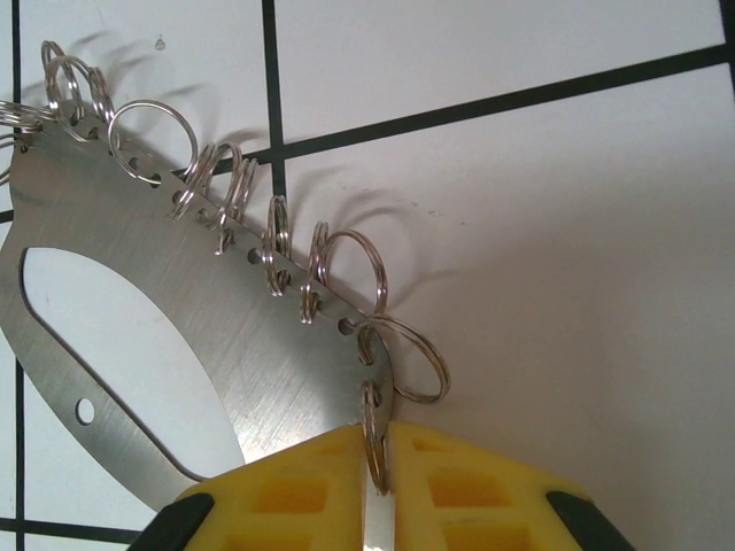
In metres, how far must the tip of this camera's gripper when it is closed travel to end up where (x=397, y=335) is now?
0.025

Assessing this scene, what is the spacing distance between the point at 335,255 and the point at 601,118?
0.210 feet

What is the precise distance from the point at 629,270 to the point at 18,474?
7.19 inches

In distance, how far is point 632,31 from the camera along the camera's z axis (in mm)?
90

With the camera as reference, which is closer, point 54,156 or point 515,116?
point 515,116

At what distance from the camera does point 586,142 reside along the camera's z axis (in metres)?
0.092

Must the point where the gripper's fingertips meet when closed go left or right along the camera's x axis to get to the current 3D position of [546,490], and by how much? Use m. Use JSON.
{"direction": "right", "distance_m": 0.023}

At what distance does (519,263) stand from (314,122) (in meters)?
0.061

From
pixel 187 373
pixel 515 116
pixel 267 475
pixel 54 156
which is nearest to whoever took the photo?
pixel 267 475

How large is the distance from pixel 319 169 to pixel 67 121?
0.296 ft

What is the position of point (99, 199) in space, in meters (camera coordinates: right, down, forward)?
(-0.082, -0.025, 0.137)

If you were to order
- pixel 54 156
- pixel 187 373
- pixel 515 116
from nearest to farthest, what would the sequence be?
pixel 515 116 < pixel 187 373 < pixel 54 156

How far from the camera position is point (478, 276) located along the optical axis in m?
0.098

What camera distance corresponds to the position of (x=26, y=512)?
140 millimetres

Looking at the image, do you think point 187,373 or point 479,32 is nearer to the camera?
point 479,32

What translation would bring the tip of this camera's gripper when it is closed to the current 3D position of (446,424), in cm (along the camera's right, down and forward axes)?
(1.5, -0.3, 0.6)

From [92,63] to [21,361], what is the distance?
9.8cm

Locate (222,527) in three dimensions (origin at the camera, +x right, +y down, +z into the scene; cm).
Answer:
(-1.8, 3.1, 5.7)

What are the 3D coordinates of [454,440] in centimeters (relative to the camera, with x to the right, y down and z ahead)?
(1.5, 2.8, 8.0)

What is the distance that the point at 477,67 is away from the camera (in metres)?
0.101

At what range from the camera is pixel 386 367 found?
0.103m

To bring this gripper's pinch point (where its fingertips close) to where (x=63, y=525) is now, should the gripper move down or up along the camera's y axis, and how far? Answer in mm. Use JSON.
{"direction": "down", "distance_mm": 39}

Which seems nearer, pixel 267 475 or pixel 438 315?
pixel 267 475

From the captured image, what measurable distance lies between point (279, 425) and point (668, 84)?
112 millimetres

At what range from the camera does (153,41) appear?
0.134 meters

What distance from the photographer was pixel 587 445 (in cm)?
8.9

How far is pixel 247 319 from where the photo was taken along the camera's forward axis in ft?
0.384
